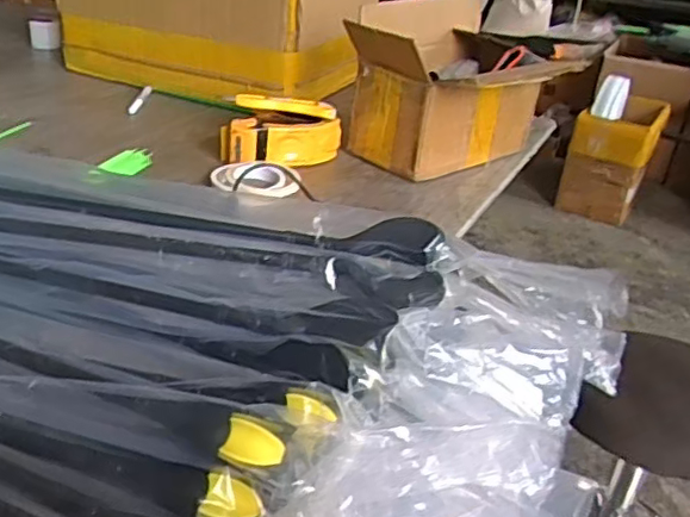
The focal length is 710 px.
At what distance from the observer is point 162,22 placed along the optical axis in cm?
110.7

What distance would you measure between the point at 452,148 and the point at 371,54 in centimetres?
16.7

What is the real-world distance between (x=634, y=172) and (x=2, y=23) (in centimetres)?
183.2

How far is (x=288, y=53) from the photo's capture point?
3.489 ft

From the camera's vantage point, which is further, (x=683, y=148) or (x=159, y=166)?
(x=683, y=148)

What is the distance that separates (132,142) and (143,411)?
653mm

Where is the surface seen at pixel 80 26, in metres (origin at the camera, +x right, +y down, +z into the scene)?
(-0.439, -0.385, 1.167)

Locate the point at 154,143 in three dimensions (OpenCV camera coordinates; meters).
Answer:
(-0.267, -0.161, 0.990)

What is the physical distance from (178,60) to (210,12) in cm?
10.4

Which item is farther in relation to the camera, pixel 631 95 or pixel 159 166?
pixel 631 95

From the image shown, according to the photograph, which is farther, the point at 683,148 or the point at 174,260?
the point at 683,148

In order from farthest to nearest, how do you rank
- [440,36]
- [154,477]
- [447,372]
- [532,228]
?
1. [532,228]
2. [440,36]
3. [447,372]
4. [154,477]

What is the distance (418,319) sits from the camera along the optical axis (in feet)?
1.578

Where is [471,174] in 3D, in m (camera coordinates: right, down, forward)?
(0.177, -0.118, 1.013)

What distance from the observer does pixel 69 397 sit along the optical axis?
0.427m

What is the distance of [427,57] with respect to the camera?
3.392 feet

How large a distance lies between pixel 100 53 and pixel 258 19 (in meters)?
0.312

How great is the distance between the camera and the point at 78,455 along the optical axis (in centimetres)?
42.4

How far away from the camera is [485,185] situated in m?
0.968

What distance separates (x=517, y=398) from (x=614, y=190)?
202.2 cm

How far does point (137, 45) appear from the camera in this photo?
1.146 meters

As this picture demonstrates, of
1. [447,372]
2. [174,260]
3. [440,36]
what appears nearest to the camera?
[447,372]

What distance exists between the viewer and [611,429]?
3.351ft
